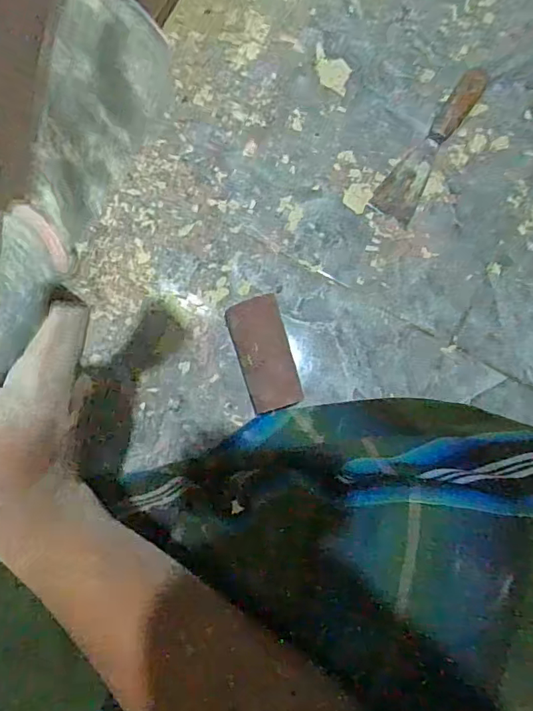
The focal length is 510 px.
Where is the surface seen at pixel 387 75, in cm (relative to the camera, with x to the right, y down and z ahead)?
(12.3, -28.5, 52.0)

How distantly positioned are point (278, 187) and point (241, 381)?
0.194 metres

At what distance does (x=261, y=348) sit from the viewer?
48.6 centimetres

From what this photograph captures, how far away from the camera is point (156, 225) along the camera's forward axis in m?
0.498

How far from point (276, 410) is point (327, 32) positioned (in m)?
0.385

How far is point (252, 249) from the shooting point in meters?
0.498

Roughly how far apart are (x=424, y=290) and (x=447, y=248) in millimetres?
47

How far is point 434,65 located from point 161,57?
474mm

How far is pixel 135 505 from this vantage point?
433mm

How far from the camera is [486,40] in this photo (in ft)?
1.719

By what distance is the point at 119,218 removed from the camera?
1.629 feet

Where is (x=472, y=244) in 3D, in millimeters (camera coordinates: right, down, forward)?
(203, -109, 502)

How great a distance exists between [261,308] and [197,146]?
0.174m

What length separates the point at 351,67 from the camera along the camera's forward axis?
51.5 cm

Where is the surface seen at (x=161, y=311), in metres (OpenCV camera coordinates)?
(-0.100, -0.042, 0.490)

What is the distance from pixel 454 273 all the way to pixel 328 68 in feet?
0.793

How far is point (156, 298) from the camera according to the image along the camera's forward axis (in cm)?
49.0

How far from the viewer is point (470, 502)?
1.023 ft
